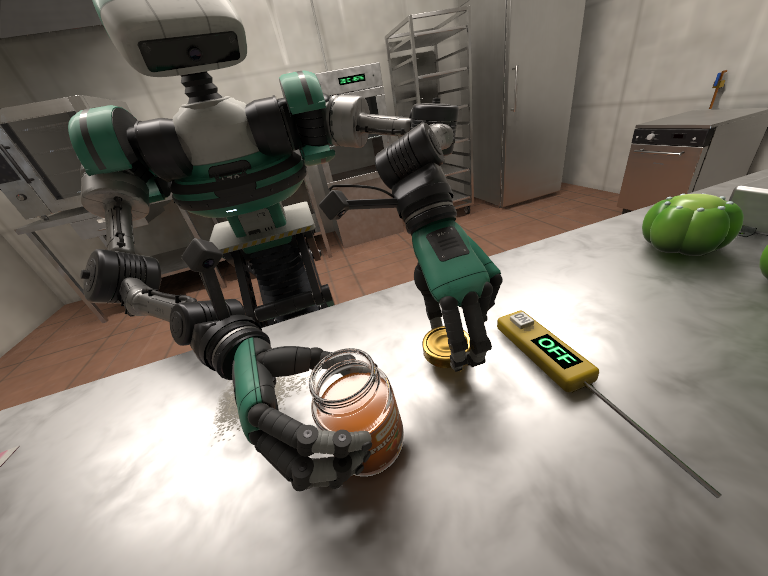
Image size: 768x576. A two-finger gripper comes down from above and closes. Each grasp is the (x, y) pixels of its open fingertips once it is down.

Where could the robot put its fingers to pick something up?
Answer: [[555, 395], [603, 374]]

